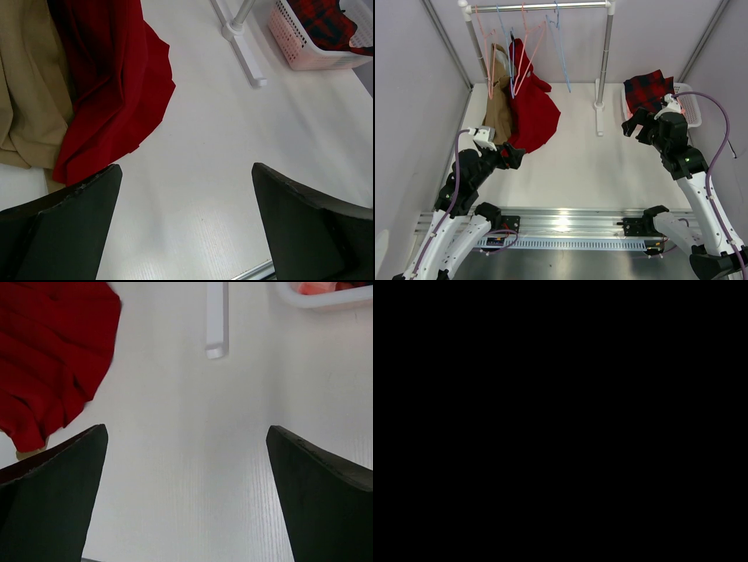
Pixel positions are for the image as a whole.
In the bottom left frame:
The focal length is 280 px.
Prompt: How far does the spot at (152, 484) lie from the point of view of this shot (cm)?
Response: ~49.0cm

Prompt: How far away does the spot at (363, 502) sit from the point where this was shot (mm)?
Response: ~70mm

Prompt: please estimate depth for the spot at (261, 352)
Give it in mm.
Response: ~444mm

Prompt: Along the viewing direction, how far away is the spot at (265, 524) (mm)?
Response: ~403mm

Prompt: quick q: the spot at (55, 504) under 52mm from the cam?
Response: no

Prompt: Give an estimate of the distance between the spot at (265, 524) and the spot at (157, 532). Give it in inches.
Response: ~7.2in

